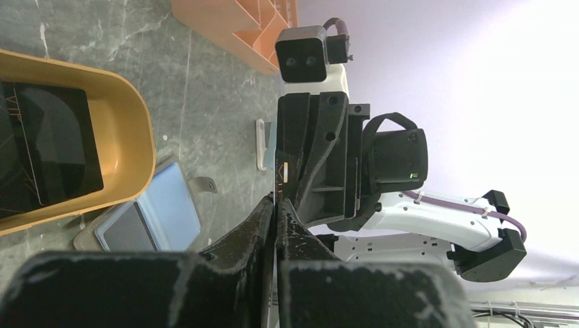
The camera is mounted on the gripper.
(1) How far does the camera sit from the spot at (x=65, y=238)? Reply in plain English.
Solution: The spot at (x=65, y=238) appears at a camera distance of 23 cm.
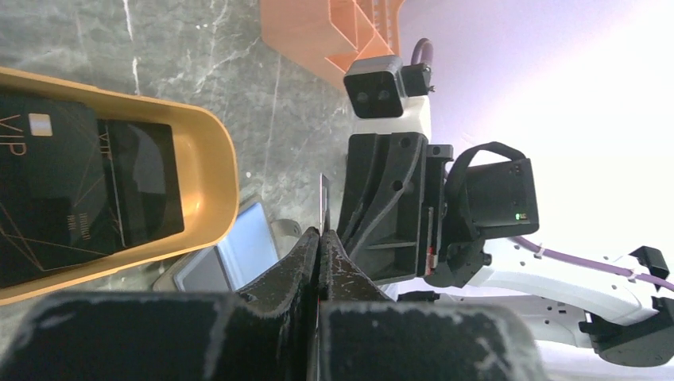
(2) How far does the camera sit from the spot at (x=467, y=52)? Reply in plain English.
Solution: The spot at (x=467, y=52) appears at a camera distance of 75 cm.
